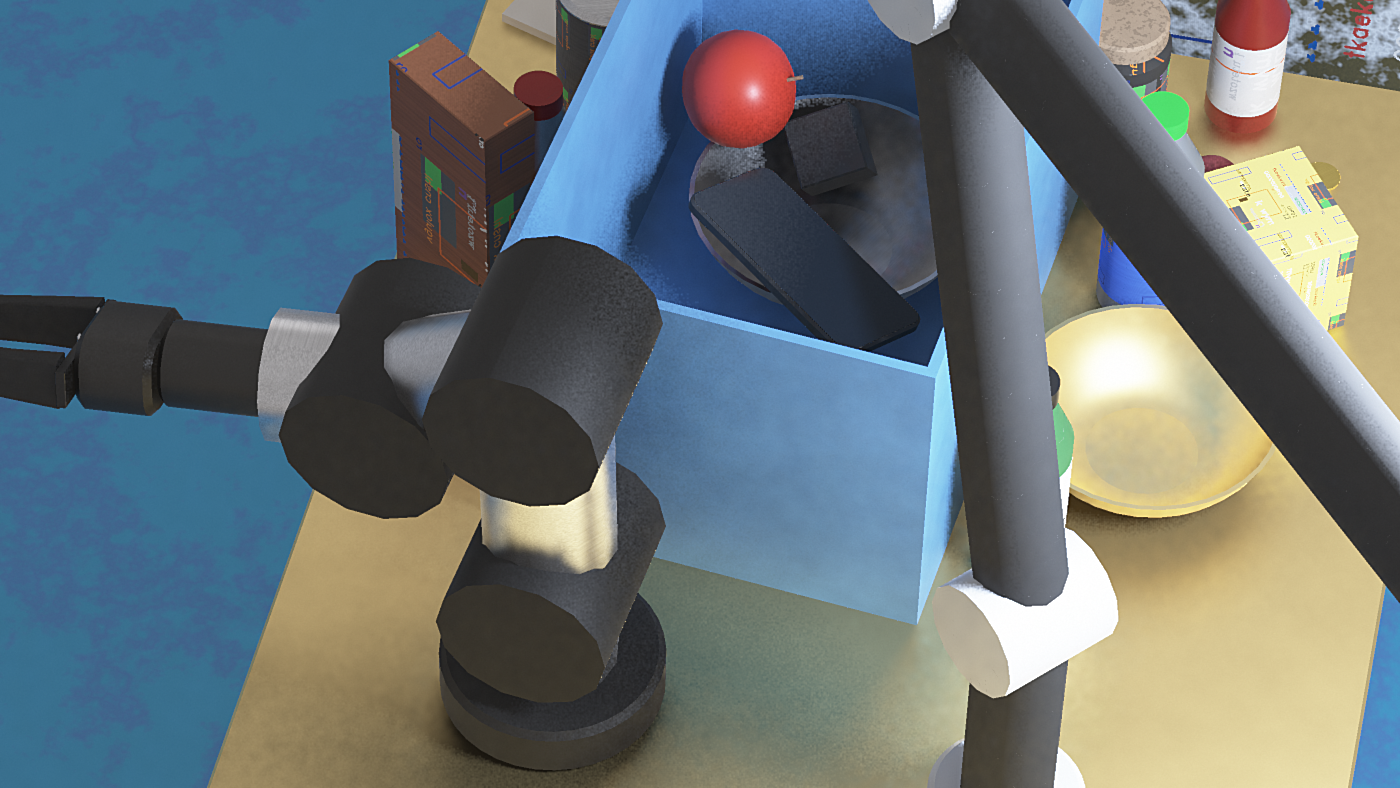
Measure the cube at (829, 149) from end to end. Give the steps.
Actual size ≈ 4.9 cm
Edges: (817, 111), (841, 186)
Size in pixels = √((841 - 817)² + (186 - 111)²) = 79 px
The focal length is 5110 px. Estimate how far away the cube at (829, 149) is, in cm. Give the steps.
Distance = focal length · actual size / size in pixels = 5110 · 4.9 / 79 = 316.9 cm
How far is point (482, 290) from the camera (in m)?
2.766
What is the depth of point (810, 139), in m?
3.167
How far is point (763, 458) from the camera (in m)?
2.932
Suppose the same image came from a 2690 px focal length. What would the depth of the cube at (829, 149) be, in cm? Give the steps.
Distance = focal length · actual size / size in pixels = 2690 · 4.9 / 79 = 166.8 cm
